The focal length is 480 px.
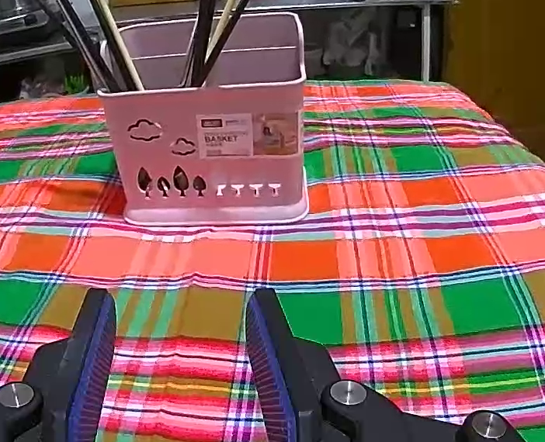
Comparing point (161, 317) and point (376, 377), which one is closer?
point (376, 377)

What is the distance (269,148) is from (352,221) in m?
0.08

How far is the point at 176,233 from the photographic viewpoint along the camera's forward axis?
35.3 centimetres

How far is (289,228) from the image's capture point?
1.162 ft

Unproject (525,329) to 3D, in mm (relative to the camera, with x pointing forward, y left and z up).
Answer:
(249, -152, -64)

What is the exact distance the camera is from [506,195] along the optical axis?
0.37 meters

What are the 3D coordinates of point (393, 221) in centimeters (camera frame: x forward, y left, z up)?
(35.2, -9.2, -0.1)

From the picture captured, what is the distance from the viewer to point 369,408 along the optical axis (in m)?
0.08

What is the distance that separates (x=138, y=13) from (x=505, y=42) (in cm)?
129.6

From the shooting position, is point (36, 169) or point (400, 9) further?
point (400, 9)

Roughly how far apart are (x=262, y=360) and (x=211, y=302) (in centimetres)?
19.1

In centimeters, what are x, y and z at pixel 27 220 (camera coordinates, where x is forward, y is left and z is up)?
(36.5, 20.5, -0.2)

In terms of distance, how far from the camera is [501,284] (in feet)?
0.92

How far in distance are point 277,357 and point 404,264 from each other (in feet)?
0.75

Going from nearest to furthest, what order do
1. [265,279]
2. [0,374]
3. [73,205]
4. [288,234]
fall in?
1. [0,374]
2. [265,279]
3. [288,234]
4. [73,205]

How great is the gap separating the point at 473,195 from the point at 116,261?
0.28 m

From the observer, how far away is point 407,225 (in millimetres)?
345

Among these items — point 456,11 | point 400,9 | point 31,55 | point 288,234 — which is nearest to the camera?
point 288,234

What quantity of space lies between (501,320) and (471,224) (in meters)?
0.10

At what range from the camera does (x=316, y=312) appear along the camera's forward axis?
280mm

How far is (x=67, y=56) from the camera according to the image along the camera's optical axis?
1.30 m

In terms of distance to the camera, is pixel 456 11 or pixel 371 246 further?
pixel 456 11

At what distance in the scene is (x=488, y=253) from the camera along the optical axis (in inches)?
12.13
